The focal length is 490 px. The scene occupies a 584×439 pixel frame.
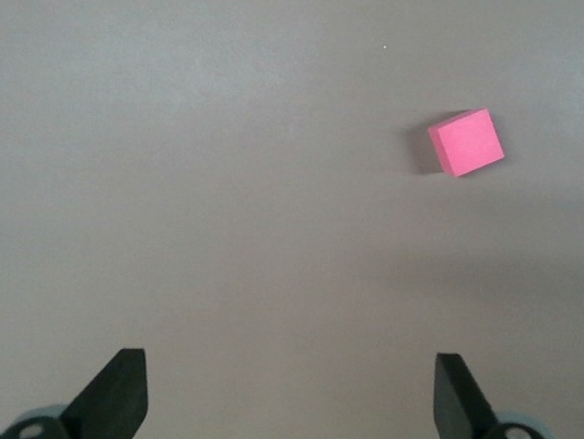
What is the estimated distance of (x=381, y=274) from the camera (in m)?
0.635

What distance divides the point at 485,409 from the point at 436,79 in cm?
52.8

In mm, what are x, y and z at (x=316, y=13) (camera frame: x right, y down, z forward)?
(29, -249, 580)

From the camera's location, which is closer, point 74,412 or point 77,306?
point 74,412

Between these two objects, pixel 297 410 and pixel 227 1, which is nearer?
pixel 227 1

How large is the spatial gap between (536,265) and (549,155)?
14.1 centimetres

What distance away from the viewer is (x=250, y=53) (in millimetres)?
598

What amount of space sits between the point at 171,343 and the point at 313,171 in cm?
30.3

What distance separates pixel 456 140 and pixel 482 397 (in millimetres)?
455

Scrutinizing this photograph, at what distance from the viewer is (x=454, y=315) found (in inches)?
25.02

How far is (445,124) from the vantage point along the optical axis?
54.4cm

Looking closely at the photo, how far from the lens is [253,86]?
60.6 centimetres

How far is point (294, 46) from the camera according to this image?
591mm

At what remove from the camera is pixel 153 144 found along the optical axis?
0.633 meters

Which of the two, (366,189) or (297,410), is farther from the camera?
(297,410)

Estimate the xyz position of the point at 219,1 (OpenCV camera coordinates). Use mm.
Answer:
(-88, -265, 590)

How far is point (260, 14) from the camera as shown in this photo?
1.927 ft

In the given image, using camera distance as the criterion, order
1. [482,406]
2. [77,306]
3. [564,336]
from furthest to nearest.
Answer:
[77,306]
[564,336]
[482,406]

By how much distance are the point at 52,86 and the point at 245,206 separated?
0.287 m

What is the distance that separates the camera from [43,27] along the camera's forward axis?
61.8 centimetres

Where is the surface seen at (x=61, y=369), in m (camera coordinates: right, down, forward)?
(-0.319, 0.207, 0.708)

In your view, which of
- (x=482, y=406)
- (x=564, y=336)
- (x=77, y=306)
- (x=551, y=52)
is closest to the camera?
(x=482, y=406)

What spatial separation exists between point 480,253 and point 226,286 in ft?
1.093
